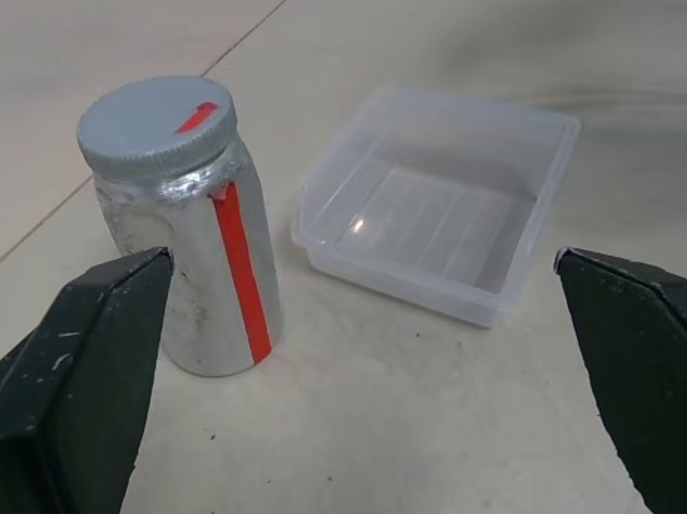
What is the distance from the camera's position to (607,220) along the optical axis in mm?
275

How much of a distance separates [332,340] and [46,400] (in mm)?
180

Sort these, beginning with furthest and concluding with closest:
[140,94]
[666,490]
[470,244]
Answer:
1. [470,244]
2. [140,94]
3. [666,490]

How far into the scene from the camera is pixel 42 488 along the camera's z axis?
0.061 meters

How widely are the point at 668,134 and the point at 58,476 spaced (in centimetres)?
33.8

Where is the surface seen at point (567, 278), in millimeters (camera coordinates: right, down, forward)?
(38, 4, 103)

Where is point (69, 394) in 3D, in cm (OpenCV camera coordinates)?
(-3.0, 1.5, 6.3)

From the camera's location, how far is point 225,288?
19.9cm

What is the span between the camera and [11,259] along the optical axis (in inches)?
11.15

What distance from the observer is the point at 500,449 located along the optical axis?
0.660 ft

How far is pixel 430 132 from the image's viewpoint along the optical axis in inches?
13.06

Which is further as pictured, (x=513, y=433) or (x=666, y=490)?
(x=513, y=433)

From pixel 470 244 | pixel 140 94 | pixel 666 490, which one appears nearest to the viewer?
pixel 666 490

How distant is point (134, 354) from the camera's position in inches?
3.27

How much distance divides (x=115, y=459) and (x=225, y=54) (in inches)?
15.79

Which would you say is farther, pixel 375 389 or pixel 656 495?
pixel 375 389

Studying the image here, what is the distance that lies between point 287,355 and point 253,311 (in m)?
0.030

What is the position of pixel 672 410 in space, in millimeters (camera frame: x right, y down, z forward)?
(41, 19, 75)

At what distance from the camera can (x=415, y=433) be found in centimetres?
20.8

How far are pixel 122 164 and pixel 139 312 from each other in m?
0.090

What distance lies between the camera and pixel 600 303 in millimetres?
93
